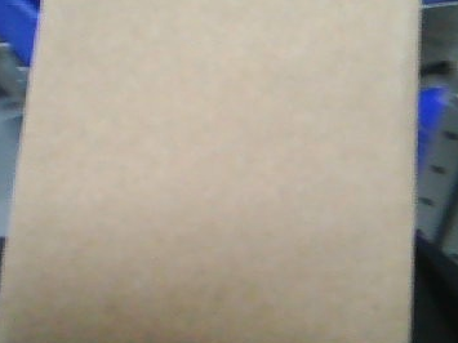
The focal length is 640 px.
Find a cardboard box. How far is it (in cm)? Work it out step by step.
Position in the image: (221, 111)
Edge pixels: (25, 114), (414, 131)
Span in pixels = √((414 - 25)² + (131 - 114)²) = 389 px
True span ≈ 4.9 cm
Distance = focal length · true span / span in pixels = 640 · 4.9 / 389 = 8.1 cm
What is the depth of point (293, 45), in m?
0.081
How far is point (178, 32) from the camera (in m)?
0.082
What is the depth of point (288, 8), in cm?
8.2
